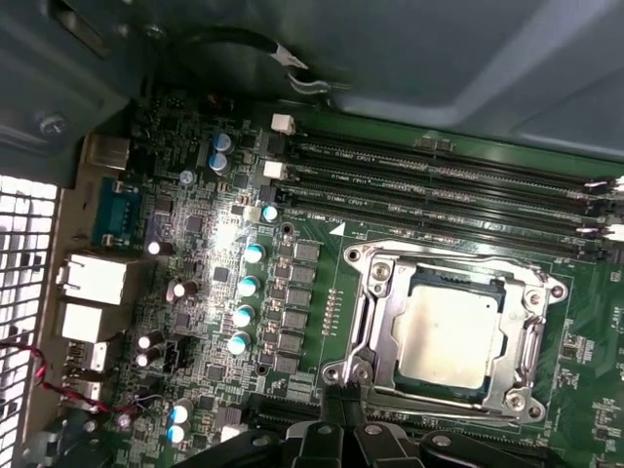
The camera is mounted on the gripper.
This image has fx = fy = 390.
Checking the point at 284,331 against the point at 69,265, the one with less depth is the point at 69,265.
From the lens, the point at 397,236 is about 17.7cm away.
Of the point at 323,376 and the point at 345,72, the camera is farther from the point at 323,376.
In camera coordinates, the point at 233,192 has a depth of 18.0cm.
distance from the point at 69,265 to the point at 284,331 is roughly 9.2cm
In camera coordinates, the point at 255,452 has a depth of 9.2cm.
